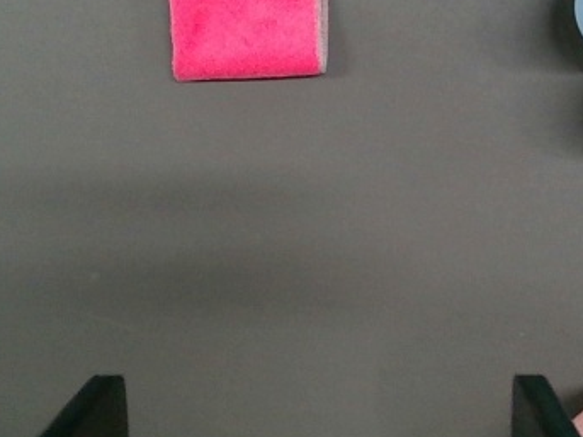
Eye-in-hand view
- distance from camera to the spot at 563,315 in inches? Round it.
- It's about 22 inches away.
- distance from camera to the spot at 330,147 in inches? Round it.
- It's about 21 inches away.
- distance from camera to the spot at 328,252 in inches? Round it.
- It's about 22 inches away.
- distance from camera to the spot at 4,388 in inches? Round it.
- It's about 26 inches away.
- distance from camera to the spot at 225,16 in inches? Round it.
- It's about 20 inches away.
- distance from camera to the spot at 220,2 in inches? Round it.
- It's about 20 inches away.
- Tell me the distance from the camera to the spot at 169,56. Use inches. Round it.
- 21 inches from the camera.
